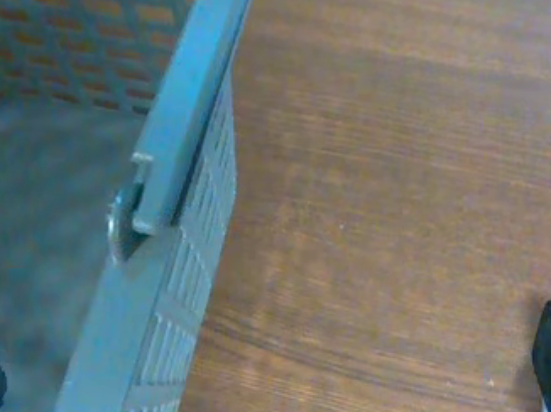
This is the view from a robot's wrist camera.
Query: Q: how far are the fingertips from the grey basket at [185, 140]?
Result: About 73 mm from the grey basket at [185, 140].
